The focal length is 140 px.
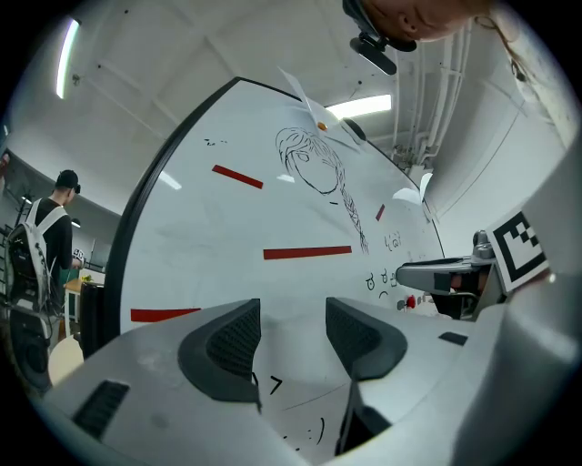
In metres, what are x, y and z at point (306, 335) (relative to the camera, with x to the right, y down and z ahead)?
(0.014, 0.105, 0.121)

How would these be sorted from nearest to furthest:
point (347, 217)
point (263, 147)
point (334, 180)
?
point (263, 147), point (347, 217), point (334, 180)

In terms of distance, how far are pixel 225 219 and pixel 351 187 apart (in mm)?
239

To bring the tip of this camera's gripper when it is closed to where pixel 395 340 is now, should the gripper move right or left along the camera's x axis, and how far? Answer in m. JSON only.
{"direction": "right", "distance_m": 0.033}

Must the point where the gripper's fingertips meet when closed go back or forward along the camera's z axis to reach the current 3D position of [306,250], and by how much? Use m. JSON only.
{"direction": "forward", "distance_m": 0.048}

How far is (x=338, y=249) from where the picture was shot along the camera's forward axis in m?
0.181

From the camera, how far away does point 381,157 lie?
1.622 feet

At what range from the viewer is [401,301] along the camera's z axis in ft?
0.689

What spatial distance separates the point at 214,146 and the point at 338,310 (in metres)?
0.225

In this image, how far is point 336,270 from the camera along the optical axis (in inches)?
6.54

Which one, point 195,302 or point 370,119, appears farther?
point 370,119

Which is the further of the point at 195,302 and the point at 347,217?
the point at 347,217

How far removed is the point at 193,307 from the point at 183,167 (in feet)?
0.478

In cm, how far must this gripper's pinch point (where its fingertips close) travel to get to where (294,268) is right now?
3.6

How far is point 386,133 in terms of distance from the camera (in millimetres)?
1881

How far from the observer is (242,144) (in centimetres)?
17.3

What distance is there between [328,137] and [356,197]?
0.187 meters

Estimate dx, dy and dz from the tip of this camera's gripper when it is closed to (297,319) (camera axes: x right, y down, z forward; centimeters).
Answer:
(-0.3, 3.4, 1.4)

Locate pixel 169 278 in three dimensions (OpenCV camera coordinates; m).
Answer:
(-0.103, 0.038, 0.088)

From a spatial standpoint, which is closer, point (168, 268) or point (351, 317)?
point (351, 317)

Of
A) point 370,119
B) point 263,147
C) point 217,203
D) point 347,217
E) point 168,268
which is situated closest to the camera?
point 168,268

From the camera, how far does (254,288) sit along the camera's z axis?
11.8 cm

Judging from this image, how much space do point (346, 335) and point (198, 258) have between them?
4.98 inches

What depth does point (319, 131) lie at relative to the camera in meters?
0.298

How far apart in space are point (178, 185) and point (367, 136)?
2945 mm

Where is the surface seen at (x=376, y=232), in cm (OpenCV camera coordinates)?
(16.0, 0.0, 24.1)

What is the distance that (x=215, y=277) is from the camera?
107 millimetres
